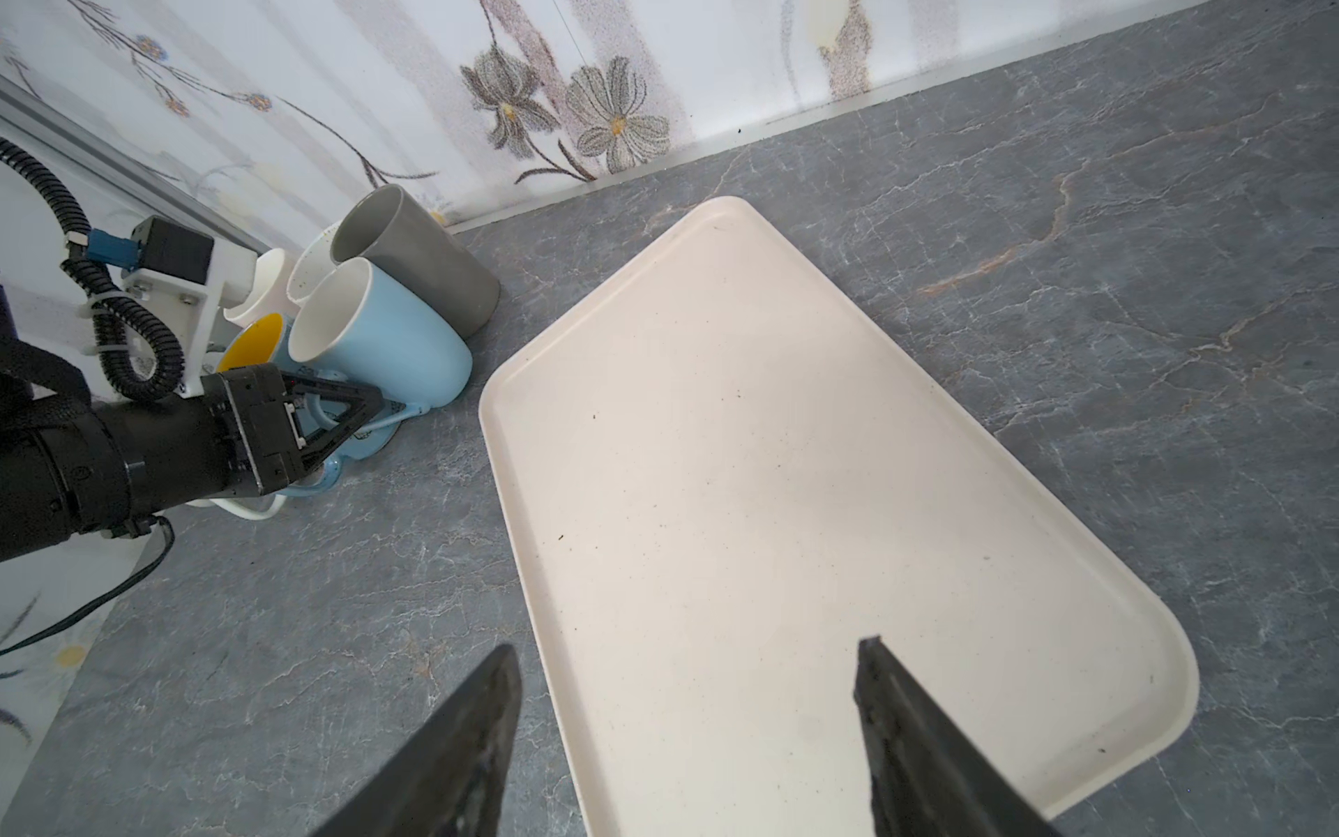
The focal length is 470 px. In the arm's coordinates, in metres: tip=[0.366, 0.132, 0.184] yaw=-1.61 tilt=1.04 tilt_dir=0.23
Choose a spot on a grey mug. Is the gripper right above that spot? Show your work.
Grey mug: at (427, 269)
Spot straight below the gripper: (824, 690)
Gap right in the image: about -0.278 m
Gap up in the image: about 0.291 m
Image right, in the arm's axes = (cos(yaw), sin(yaw)) = (cos(-1.61), sin(-1.61)) = (-0.039, -0.999)
Image up, in the arm's axes = (-sin(yaw), cos(yaw)) = (0.999, -0.039)
Move = gap right * image right + gap up * image up = -0.278 * (-0.039, -0.999) + 0.291 * (0.999, -0.039) = (0.302, 0.266) m
Goal = tip + move = (0.366, 0.132) + (0.302, 0.266) = (0.668, 0.398) m
Length of the move = sqrt(0.302^2 + 0.266^2) = 0.402 m
Lined up (within 0.02 m)? 0.402 >= 0.02, so no
